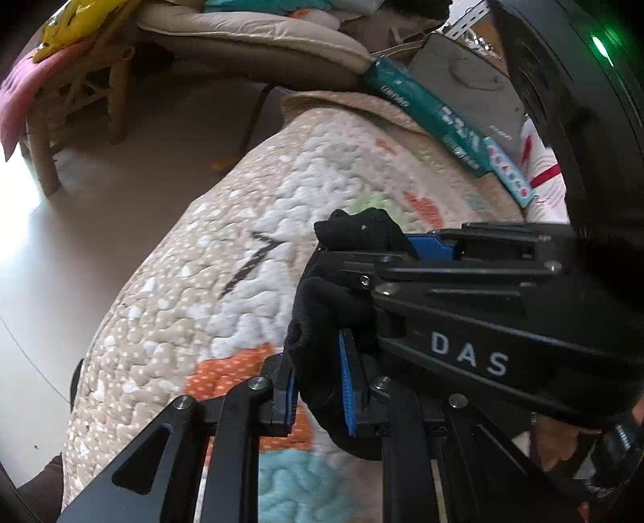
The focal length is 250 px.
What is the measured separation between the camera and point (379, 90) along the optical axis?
1.241ft

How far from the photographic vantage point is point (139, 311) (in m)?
0.14

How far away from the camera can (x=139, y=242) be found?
43.0cm

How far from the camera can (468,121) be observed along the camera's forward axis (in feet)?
1.63

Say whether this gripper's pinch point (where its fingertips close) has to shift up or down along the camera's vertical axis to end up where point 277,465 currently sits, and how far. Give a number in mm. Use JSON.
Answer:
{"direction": "down", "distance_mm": 83}

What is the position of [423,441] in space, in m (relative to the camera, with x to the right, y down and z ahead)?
(0.026, 0.043, 0.047)

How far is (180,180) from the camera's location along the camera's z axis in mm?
541

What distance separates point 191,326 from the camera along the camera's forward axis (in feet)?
0.46

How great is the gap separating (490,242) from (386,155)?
28.8cm

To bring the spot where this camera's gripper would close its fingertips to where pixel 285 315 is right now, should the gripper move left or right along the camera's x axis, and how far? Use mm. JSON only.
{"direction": "left", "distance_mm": 23}

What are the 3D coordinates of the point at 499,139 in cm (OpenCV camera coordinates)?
(49.4, -36.0, 47.8)

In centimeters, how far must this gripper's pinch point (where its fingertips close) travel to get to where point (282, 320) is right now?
4.0

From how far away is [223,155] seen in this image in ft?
2.11

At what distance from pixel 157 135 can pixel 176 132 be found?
0.07m

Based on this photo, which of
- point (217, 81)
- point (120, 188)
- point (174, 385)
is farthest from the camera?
point (217, 81)

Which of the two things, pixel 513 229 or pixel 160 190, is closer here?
pixel 513 229

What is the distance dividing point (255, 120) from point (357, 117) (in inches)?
11.57

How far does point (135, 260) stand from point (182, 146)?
15.25 inches

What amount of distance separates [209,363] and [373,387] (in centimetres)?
10.4

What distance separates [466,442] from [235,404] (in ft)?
0.22

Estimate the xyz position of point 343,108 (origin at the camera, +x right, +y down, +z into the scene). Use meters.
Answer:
(0.042, -0.282, 0.364)

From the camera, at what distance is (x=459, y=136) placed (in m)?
0.39

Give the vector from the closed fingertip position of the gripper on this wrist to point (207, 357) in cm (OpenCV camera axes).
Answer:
(-6.8, 1.8, 0.2)

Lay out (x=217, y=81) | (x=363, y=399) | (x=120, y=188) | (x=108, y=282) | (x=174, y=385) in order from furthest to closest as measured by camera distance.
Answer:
(x=217, y=81) → (x=120, y=188) → (x=108, y=282) → (x=174, y=385) → (x=363, y=399)

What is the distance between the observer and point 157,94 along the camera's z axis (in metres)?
0.61

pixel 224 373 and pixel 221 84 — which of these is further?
pixel 221 84
